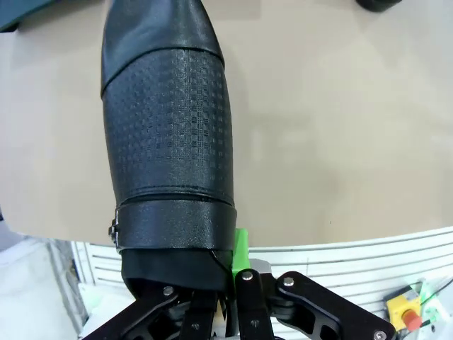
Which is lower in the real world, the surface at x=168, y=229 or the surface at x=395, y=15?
the surface at x=395, y=15

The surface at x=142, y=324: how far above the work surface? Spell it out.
nine inches

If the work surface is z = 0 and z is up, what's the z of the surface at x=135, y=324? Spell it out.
nine inches

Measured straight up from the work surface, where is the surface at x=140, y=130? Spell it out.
eight inches

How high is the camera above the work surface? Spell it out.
twelve inches

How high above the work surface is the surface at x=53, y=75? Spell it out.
zero inches

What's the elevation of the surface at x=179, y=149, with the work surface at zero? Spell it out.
eight inches

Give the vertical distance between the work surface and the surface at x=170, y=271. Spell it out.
nine inches

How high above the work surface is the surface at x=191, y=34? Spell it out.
seven inches

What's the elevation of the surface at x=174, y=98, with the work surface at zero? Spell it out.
eight inches

